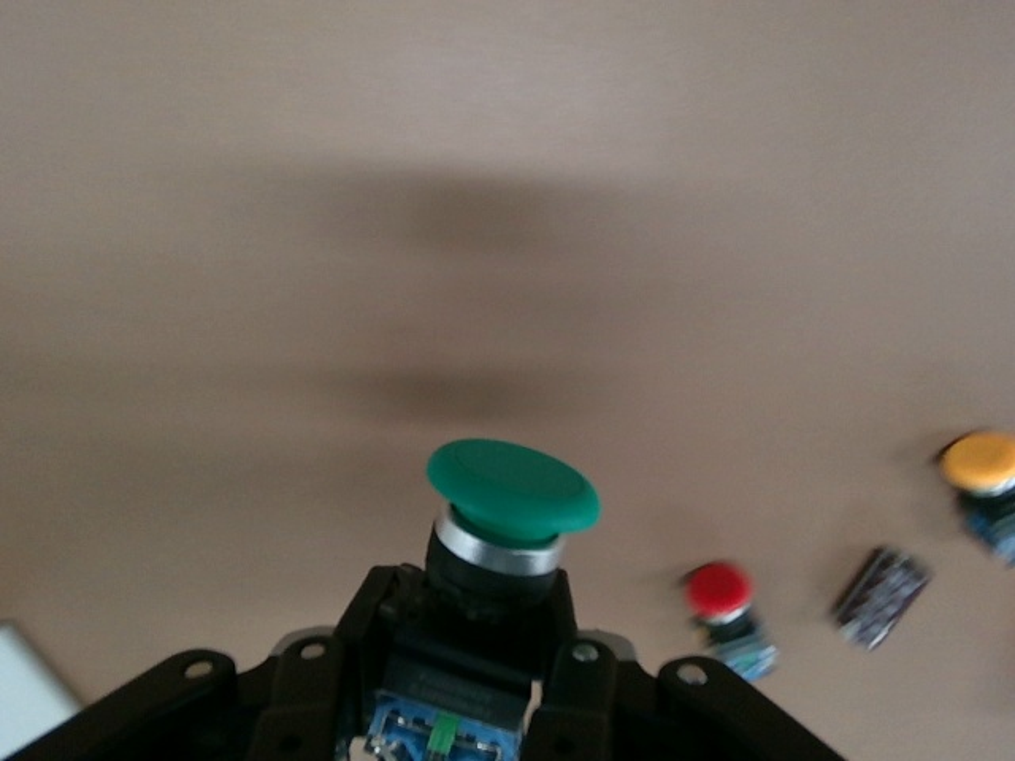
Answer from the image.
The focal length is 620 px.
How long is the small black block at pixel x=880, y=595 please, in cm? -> It's about 6.6cm long.
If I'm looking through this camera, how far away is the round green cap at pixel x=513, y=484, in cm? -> Around 13.2cm.
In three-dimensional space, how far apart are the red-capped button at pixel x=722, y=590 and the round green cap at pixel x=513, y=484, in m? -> Roughly 0.301m in a straight line.
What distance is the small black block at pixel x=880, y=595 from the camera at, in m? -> About 0.382m from the camera.
